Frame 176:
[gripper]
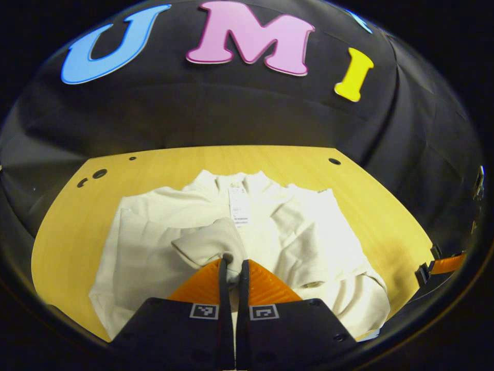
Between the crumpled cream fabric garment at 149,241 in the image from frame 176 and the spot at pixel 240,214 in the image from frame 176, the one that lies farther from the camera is the spot at pixel 240,214 in the image from frame 176.
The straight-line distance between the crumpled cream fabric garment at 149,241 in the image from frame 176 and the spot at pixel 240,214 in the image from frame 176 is 7 inches.
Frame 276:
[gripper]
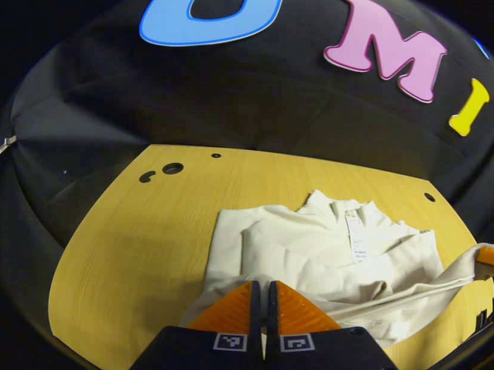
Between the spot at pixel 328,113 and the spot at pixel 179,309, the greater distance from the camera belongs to the spot at pixel 328,113.
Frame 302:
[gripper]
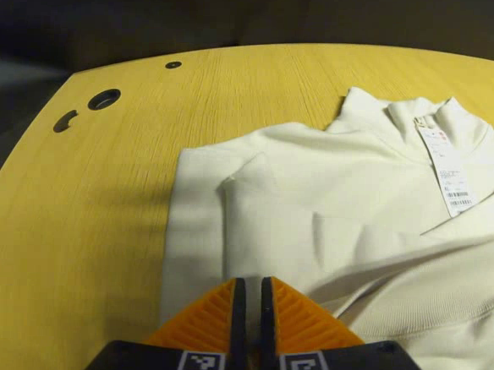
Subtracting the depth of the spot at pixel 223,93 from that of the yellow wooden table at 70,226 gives -5 inches.
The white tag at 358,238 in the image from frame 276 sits 12 inches from the camera.
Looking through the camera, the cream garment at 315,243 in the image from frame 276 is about 12 inches away.
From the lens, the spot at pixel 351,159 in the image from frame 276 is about 22 inches away.
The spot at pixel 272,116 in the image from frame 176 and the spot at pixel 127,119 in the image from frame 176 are 19 inches apart.
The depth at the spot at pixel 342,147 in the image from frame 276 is 21 inches.
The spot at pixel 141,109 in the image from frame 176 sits 15 inches from the camera.
